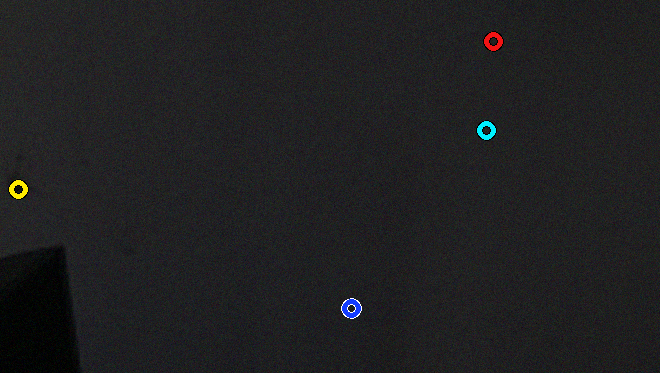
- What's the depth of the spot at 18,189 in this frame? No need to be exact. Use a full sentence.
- The camera depth at the spot at 18,189 is 10 in.
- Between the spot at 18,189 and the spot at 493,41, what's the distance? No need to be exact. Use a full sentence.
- The actual distance between the spot at 18,189 and the spot at 493,41 is close to 6 in.
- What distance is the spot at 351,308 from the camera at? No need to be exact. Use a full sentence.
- The z-distance from the camera to the spot at 351,308 is 9 in.
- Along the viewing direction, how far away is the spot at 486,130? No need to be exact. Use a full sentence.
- From the viewpoint of this photo, the spot at 486,130 is 9 in away.
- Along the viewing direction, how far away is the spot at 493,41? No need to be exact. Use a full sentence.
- Looking through the camera, the spot at 493,41 is about 9 in away.
